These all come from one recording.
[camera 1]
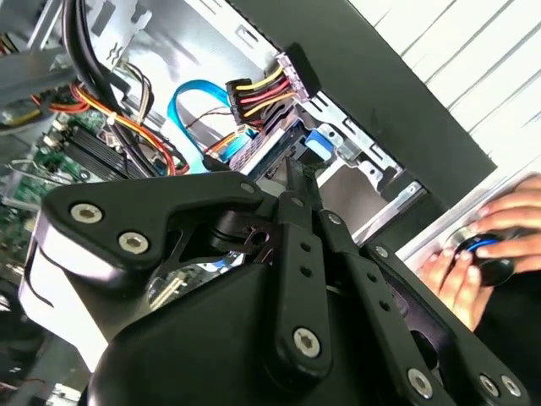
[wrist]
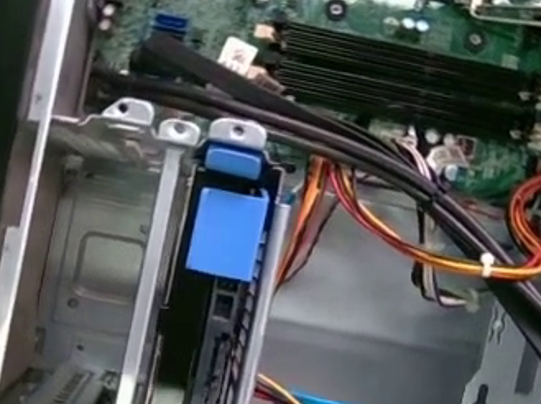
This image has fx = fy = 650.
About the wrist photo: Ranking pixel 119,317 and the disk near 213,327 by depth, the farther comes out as pixel 119,317.
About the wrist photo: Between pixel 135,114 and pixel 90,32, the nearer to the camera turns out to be pixel 135,114.
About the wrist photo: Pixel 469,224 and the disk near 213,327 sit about 5.3 inches from each other.
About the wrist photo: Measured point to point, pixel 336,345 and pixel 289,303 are 1.4 inches apart.
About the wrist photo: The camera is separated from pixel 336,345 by 14.3 inches.
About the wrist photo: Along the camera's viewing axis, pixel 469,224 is 11.2 inches out.
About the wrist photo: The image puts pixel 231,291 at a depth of 8.0 inches.
